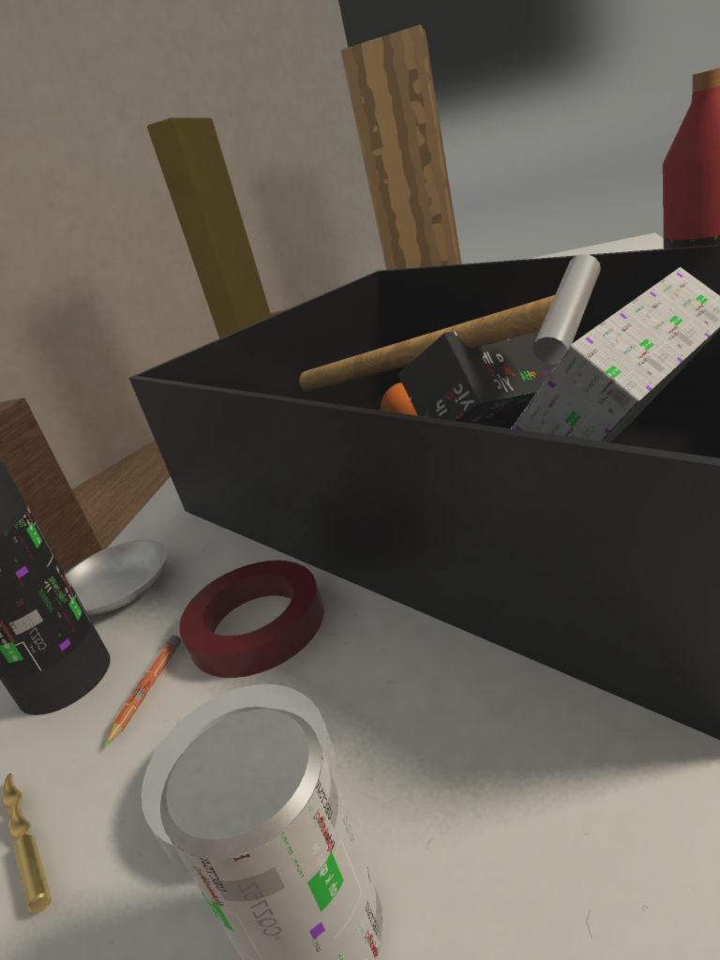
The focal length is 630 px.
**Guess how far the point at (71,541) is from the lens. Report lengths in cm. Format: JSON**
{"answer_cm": 237.7}

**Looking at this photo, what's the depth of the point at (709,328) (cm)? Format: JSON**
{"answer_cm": 52.2}

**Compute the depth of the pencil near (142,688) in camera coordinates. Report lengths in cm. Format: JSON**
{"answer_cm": 47.7}

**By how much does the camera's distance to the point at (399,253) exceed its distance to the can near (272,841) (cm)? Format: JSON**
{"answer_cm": 260.9}

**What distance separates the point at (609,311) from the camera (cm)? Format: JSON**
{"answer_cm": 68.3}

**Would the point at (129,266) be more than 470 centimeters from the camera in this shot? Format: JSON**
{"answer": false}

